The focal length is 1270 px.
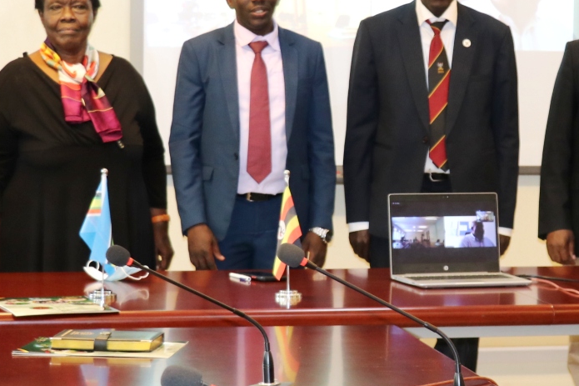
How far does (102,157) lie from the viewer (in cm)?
422

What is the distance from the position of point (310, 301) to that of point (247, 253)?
105cm

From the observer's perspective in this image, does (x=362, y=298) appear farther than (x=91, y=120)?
No

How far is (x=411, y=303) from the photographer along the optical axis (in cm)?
327

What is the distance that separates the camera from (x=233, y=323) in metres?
3.20

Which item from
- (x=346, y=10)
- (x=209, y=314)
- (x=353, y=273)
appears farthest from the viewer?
(x=346, y=10)

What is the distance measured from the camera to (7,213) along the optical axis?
423cm

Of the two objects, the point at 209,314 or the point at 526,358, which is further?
the point at 526,358

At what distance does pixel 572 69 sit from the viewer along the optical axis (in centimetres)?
441

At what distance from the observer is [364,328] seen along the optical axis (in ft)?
10.1

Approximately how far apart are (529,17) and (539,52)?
0.54 ft

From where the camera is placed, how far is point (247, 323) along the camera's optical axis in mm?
3201

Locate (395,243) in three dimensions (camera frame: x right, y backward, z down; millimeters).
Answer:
(311, -3710, 147)

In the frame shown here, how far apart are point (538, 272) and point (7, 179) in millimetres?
1802

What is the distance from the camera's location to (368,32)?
4.39 meters

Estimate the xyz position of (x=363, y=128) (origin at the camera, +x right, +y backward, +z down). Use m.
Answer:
(0.26, -4.36, -0.22)

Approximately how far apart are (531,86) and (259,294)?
103 inches

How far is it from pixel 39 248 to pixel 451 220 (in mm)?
1379

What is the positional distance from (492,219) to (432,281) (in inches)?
12.1

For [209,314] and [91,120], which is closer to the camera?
[209,314]

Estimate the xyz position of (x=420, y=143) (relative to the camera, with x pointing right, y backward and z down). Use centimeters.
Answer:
(44, -427, -17)

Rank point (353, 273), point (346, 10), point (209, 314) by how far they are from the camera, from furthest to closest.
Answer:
1. point (346, 10)
2. point (353, 273)
3. point (209, 314)

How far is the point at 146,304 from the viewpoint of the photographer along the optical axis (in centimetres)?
331
